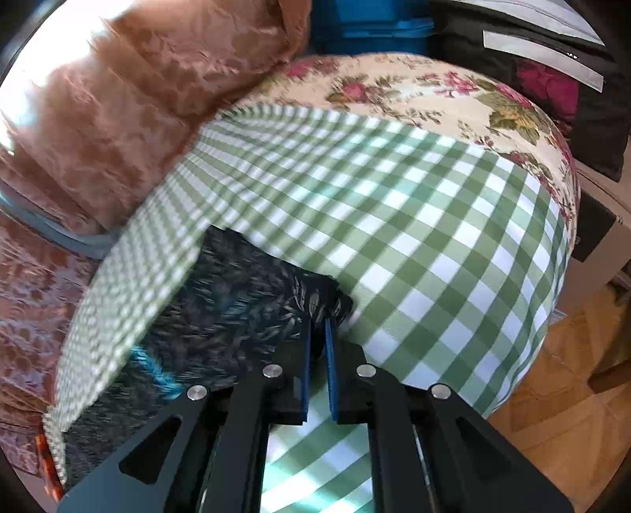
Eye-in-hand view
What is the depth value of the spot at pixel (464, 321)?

118 mm

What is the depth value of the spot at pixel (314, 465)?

104 mm

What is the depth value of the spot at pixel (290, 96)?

325 mm

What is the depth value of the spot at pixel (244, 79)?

379 mm

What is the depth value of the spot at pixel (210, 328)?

181 mm

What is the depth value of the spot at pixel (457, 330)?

117 mm

